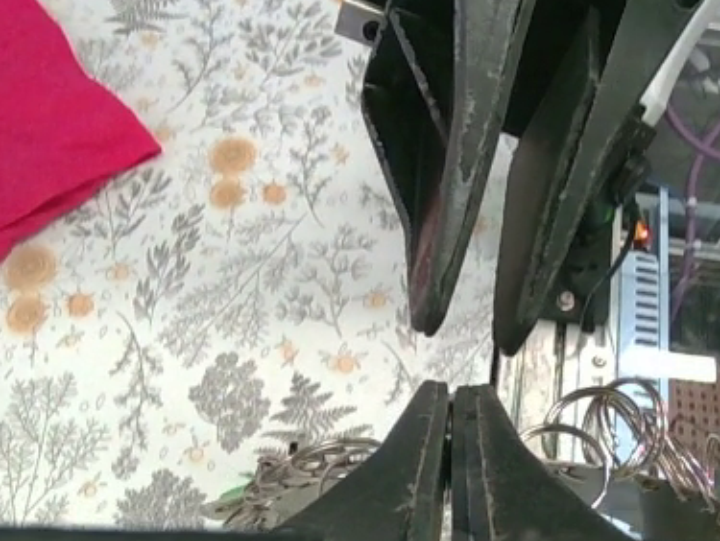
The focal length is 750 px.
Q: Distance of the spot at <135, 478> from the lens?
(1) 149.2 cm (2) 88.8 cm (3) 52.9 cm (4) 250.7 cm
A: 3
Q: What's the camera depth reading for the spot at <87, 298>?
(1) 29.0 cm (2) 60.2 cm
A: 2
Q: Depth estimate for the spot at <436, 223>, please.
(1) 3.1 cm (2) 6.6 cm (3) 14.0 cm (4) 1.4 cm
A: 3
Q: Length of the straight line joining the spot at <504, 31> and the spot at <221, 117>?
(1) 57.6 cm (2) 100.1 cm
A: 1
Q: For this photo, is the spot at <221, 117> or the spot at <504, 31> closer to the camera?
(1) the spot at <504, 31> (2) the spot at <221, 117>
A: 1
Q: how far away is the spot at <118, 23> from the camera in this shot
(1) 133.7 cm (2) 238.0 cm (3) 75.1 cm (4) 423.6 cm
A: 3
Q: Range to the spot at <402, 501>?
(1) 29.4 cm (2) 15.8 cm (3) 8.4 cm (4) 54.9 cm
A: 3
Q: Tell me how far it is between the spot at <135, 478> and the spot at <436, 223>.
(1) 44.9 cm (2) 22.5 cm
A: 1
